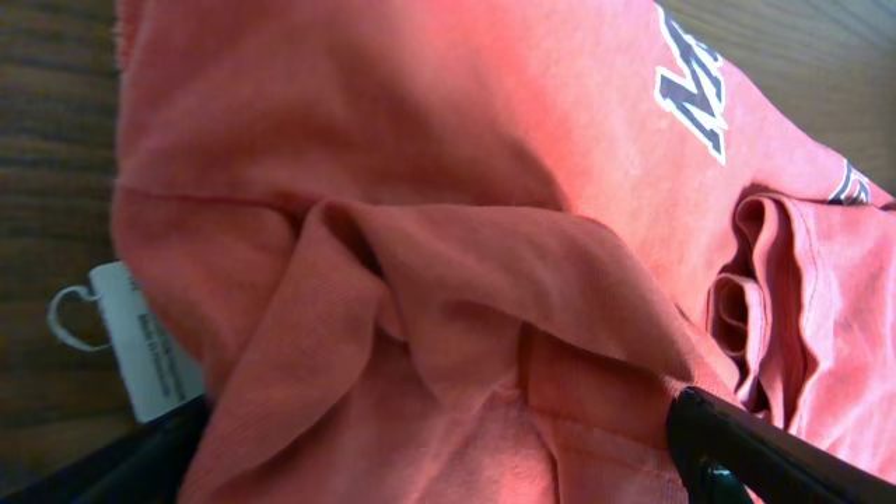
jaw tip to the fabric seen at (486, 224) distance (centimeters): 4
